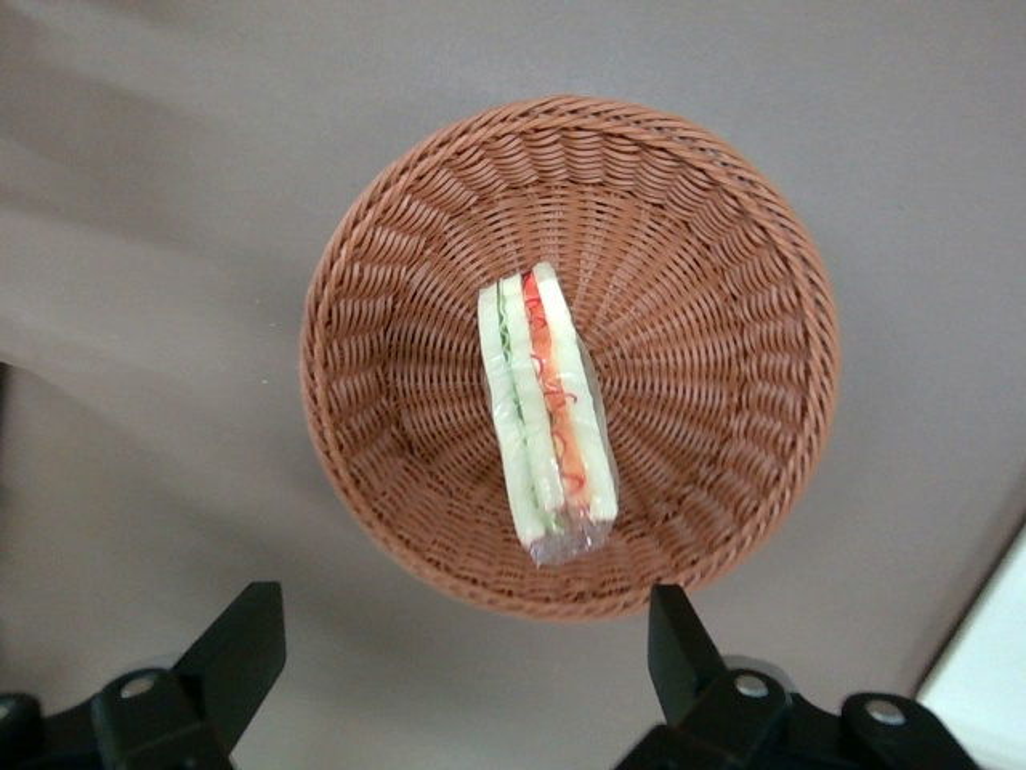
On the image's horizontal axis, does the sandwich fall left or right of the round reddish-brown wicker basket at 707,209? left
If the fingers spread to 0.2 metres, is the round reddish-brown wicker basket at 707,209 narrow enough for them? (Y/N) N
Assuming the sandwich stays put, should the round reddish-brown wicker basket at 707,209 be carried down or up in the picture to reach it? down
